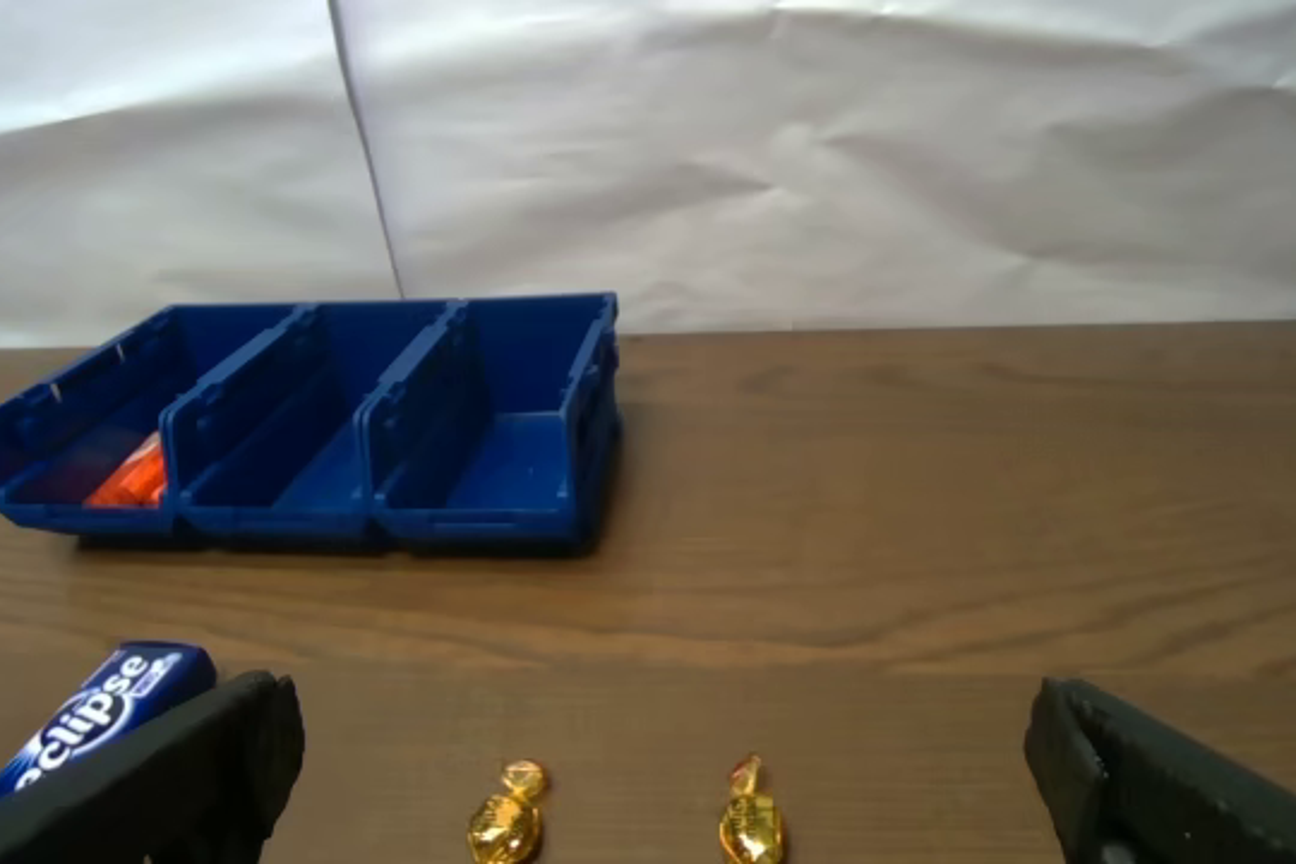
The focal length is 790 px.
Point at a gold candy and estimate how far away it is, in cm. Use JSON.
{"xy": [502, 824], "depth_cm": 25.4}
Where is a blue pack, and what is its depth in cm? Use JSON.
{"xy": [152, 675], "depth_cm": 30.0}
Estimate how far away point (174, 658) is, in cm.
30.7
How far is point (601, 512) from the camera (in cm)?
41.4
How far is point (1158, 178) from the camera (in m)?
0.516
